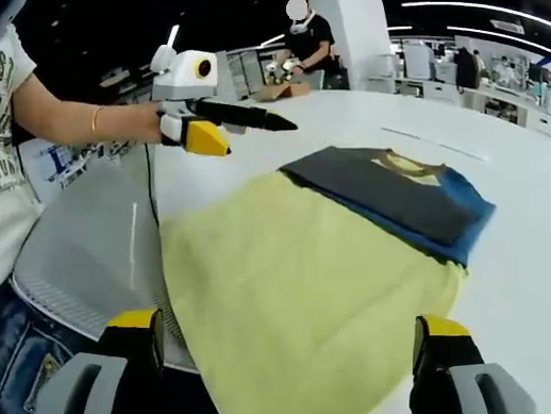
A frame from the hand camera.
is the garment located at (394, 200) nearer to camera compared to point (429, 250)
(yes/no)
No.
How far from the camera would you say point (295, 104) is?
40 inches.
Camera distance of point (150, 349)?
About 3 inches.
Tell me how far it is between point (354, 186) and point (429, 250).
Approximately 6 inches.
